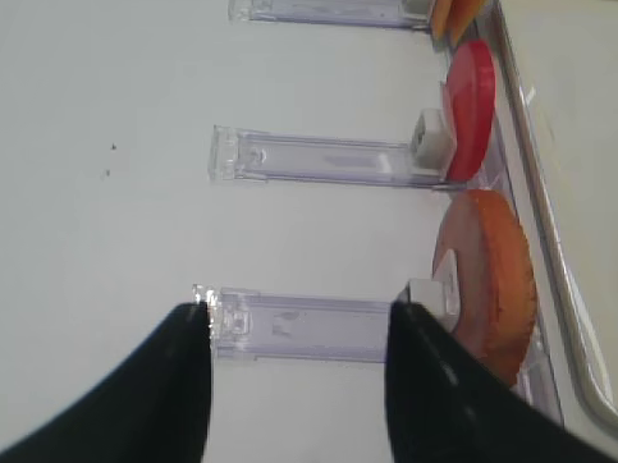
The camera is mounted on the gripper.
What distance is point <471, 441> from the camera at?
7.6 centimetres

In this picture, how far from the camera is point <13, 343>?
32.2 centimetres

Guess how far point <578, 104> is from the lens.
43.8 centimetres

